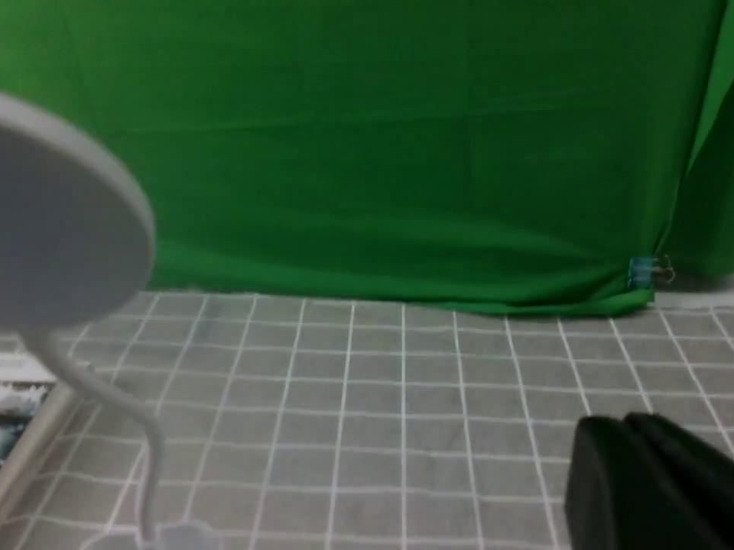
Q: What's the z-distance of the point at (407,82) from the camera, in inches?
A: About 22.6in from the camera.
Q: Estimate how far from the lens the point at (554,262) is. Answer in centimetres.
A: Depth: 64.5cm.
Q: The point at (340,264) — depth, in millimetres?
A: Roughly 671mm from the viewpoint.
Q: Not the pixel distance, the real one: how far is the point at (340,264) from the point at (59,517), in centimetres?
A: Roughly 32.5cm.
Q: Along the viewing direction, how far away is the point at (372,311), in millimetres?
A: Roughly 660mm.
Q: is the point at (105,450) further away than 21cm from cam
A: Yes
